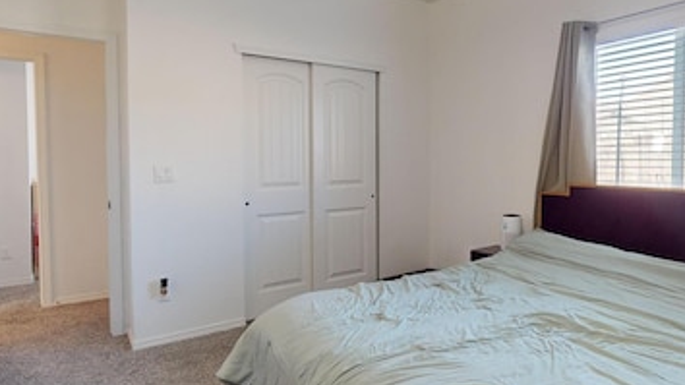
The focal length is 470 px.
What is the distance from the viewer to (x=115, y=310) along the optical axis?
11.8 feet

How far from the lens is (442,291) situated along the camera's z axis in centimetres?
224

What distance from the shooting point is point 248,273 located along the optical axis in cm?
379

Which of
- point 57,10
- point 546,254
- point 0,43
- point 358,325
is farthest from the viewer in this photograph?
point 0,43

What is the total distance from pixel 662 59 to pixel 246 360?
2676 millimetres

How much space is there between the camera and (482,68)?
12.0ft

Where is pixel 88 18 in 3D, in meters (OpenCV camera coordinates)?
(-1.62, -1.16, 3.41)

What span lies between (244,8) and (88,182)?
2.11 m

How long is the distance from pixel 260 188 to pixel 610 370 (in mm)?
2883

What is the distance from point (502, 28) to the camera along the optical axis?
3.46 meters

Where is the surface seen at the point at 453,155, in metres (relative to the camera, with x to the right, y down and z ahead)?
(1.02, -0.33, 4.08)

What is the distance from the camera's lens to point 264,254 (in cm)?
384

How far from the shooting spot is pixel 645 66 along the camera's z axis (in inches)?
98.3

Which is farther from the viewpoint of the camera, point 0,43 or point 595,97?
point 0,43

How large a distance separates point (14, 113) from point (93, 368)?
3.16 meters

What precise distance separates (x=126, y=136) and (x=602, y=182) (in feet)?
10.0

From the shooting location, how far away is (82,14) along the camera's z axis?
11.1 feet

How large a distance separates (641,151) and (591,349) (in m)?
1.63

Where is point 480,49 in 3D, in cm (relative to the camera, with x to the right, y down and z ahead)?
(116, -118, 368)

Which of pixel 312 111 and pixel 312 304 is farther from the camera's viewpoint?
pixel 312 111

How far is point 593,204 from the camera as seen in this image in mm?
2700

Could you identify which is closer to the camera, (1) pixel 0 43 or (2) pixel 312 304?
(2) pixel 312 304

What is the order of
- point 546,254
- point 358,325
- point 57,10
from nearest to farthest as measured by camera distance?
point 358,325
point 546,254
point 57,10
